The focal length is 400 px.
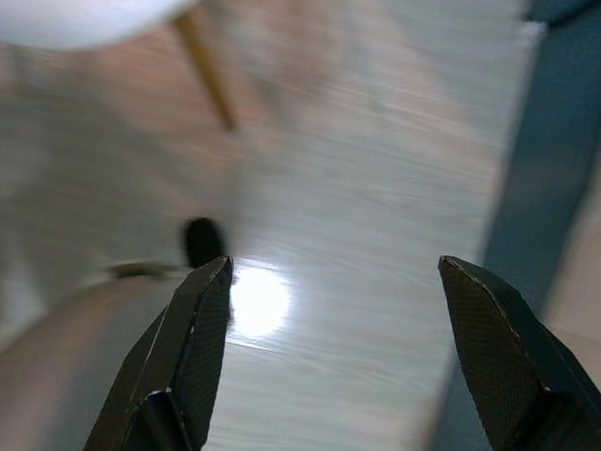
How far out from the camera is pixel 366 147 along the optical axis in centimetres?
62.6

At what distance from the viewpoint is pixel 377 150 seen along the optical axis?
2.061 feet

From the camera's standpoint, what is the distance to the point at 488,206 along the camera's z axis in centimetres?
65.2

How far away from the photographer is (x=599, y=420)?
6.4 centimetres

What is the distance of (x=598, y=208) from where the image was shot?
0.41 meters

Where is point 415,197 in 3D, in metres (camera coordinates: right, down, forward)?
(0.188, -0.046, 0.645)

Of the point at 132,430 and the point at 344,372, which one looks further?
the point at 344,372

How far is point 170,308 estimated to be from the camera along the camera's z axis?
8.1cm

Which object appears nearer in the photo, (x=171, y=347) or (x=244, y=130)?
(x=171, y=347)

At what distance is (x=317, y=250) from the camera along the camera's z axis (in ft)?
2.10

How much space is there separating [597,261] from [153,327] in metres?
0.46

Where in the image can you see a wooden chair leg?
(206, 71)

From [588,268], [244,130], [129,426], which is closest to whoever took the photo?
[129,426]

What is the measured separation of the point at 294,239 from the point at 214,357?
1.783ft

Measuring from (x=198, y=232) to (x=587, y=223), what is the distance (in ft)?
1.67

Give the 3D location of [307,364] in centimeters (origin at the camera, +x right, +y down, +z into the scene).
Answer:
(1.1, 23.0, 65.9)

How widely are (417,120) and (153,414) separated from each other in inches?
25.41

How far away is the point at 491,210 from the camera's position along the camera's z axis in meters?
0.62
